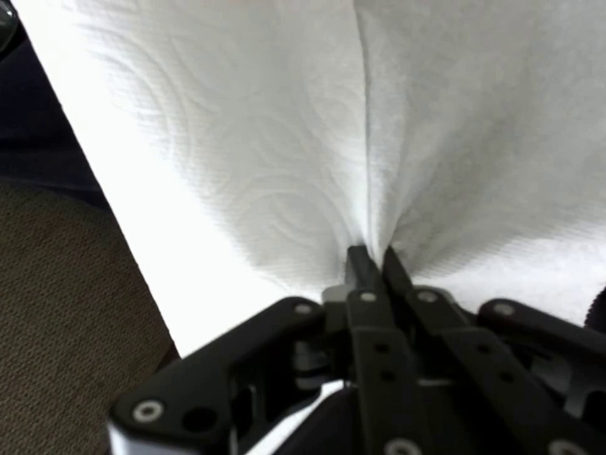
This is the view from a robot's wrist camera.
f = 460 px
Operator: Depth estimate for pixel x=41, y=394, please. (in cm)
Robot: The depth is 27.5 centimeters.
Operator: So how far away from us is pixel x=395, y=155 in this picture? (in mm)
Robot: That's 153 millimeters.
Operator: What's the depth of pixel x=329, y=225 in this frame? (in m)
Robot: 0.162 meters or so.
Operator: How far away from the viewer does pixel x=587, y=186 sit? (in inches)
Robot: 6.4 inches from the camera.
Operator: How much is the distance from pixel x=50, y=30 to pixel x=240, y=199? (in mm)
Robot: The distance is about 80 millimeters.
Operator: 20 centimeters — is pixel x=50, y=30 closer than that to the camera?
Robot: Yes.
